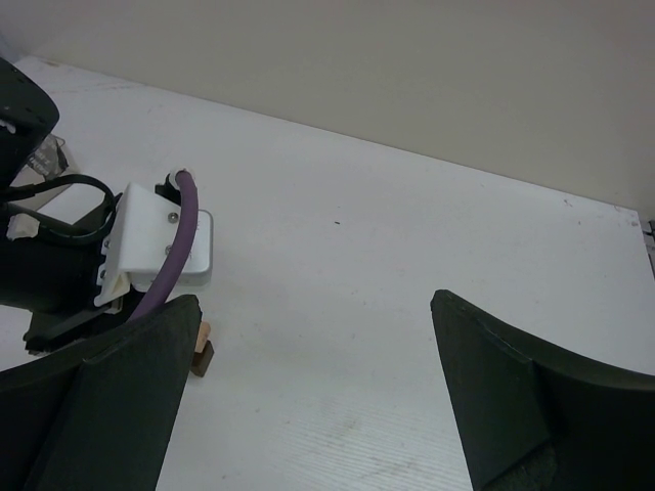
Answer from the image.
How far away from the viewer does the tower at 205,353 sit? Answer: 398mm.
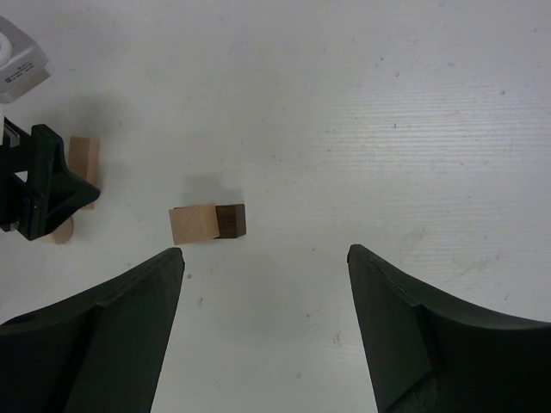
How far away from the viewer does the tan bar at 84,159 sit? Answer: 346mm.
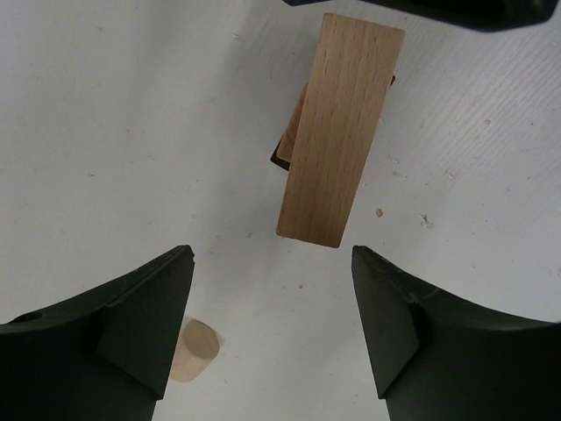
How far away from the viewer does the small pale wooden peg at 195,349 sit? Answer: 225mm.
